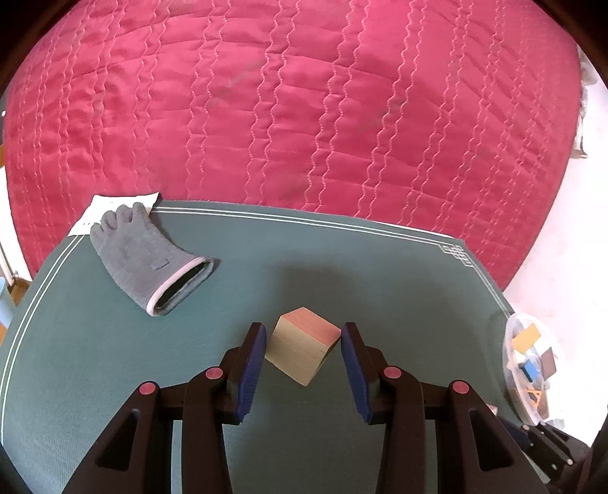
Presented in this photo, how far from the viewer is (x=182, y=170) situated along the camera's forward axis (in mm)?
310

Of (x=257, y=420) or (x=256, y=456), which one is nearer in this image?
(x=256, y=456)

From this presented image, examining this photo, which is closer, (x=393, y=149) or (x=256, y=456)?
(x=256, y=456)

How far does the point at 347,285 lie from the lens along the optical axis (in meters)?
0.272

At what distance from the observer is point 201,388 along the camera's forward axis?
0.068 metres

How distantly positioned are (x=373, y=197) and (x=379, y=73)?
224 millimetres

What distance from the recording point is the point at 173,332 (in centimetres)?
17.6

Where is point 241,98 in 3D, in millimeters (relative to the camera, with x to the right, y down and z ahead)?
(-91, -242, 264)

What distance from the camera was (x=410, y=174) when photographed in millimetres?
376

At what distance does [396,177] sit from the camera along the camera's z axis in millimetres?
379

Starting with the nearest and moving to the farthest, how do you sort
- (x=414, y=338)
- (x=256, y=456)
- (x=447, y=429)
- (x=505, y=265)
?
(x=447, y=429) < (x=256, y=456) < (x=414, y=338) < (x=505, y=265)

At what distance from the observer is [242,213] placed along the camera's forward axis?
33.9 cm

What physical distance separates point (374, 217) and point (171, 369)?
402mm

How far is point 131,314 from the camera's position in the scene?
17.3 cm

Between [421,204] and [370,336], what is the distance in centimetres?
32.6

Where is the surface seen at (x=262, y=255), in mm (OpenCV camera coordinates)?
(-51, -13, 279)

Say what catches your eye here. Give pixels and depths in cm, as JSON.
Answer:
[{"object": "grey knitted glove", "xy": [141, 258], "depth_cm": 20.5}, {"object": "dark green table mat", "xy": [342, 258], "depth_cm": 30.9}, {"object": "quilted magenta bedspread", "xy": [304, 106], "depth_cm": 28.7}]

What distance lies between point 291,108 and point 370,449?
0.408 metres
